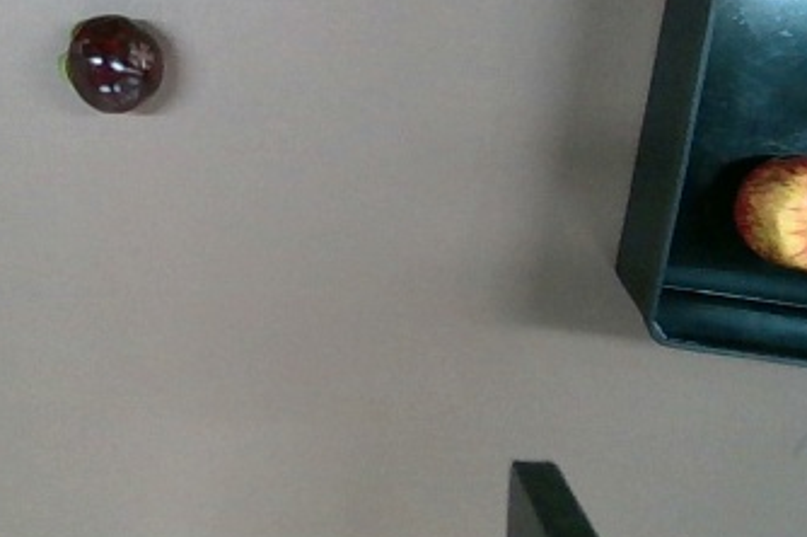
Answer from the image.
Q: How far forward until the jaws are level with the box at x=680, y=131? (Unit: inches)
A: 13.9 inches ahead.
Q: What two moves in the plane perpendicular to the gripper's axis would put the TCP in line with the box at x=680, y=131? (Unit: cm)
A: Go 22.3 centimetres right and 4.5 centimetres up.
